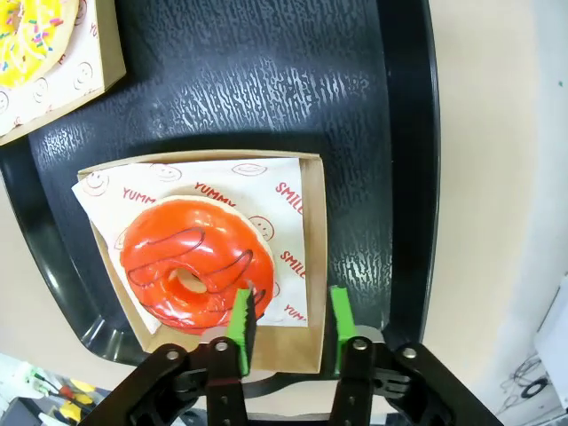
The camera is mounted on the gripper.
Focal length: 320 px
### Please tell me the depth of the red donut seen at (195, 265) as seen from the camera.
Looks like 15.8 cm.

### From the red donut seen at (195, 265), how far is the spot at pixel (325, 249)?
I get 6.7 cm.

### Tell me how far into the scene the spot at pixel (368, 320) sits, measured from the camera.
Close to 21.7 cm.

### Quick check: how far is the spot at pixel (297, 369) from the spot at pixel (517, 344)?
roughly 178.9 cm

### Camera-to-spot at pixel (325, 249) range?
That's 16.4 cm.

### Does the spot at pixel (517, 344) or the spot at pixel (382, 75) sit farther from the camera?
The spot at pixel (517, 344) is the farther one.

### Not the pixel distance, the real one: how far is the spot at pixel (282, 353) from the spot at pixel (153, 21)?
Around 21.7 cm, point to point.

